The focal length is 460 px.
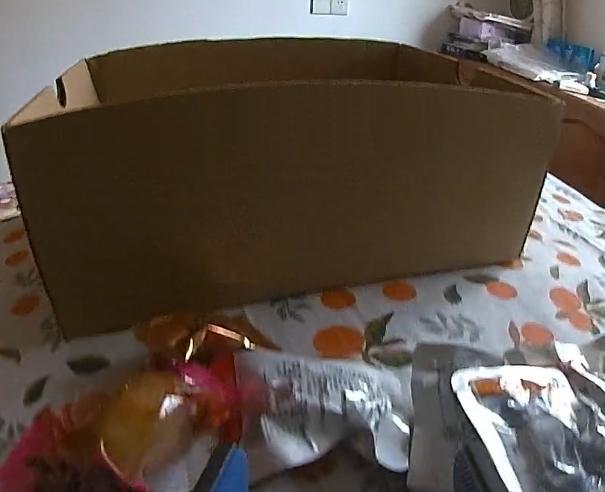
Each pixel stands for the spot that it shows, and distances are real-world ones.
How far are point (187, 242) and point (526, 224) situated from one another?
0.721 feet

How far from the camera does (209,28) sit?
1788 millimetres

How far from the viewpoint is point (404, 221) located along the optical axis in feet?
0.844

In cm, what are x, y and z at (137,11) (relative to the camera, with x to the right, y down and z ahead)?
(-69.4, -99.7, 164.7)

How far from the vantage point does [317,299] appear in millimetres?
263

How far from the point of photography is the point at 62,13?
152.6 cm

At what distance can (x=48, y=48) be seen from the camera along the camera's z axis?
157.7cm

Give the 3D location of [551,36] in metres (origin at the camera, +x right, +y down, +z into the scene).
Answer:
(1.089, -1.031, 1.742)

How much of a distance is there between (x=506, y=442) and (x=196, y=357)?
13.6 cm

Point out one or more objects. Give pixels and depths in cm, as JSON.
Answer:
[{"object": "open cardboard box", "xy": [281, 200], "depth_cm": 22.7}, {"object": "gold-wrapped sweet", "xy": [147, 424], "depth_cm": 14.9}, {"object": "pink packet", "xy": [65, 491], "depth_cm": 14.5}]

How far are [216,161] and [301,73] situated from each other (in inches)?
9.89

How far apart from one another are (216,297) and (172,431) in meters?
0.100

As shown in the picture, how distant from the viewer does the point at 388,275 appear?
278 millimetres

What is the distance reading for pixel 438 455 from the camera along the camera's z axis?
160mm

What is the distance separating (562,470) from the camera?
5.49 inches

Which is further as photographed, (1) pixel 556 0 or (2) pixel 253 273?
(1) pixel 556 0

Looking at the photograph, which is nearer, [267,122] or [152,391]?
[152,391]

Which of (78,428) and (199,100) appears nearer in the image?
(78,428)
